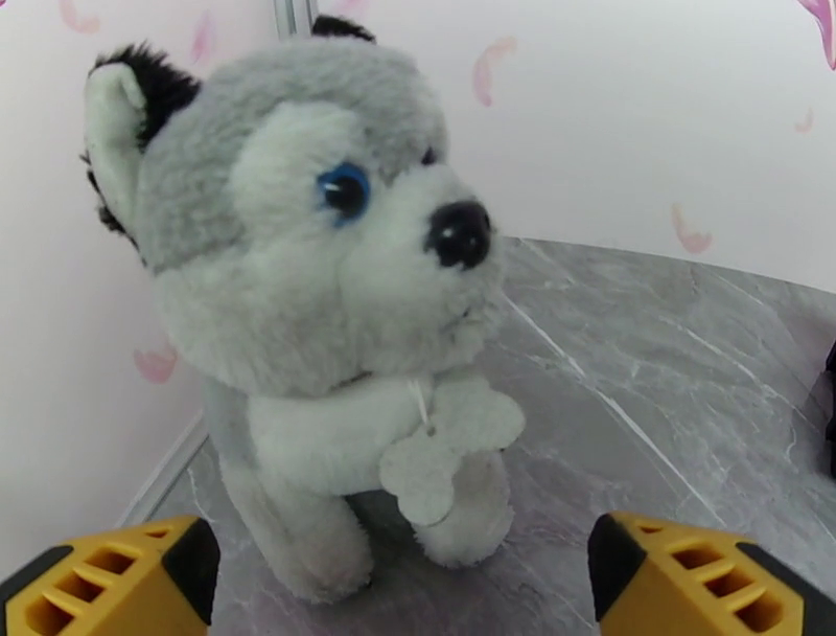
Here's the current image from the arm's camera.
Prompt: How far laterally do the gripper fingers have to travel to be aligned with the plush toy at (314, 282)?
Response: left: 0.9 inches

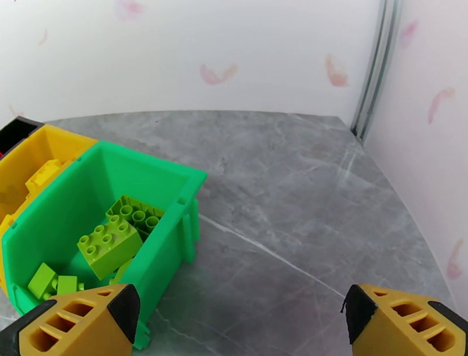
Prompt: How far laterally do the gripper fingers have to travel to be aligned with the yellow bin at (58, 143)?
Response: left: 8.5 inches

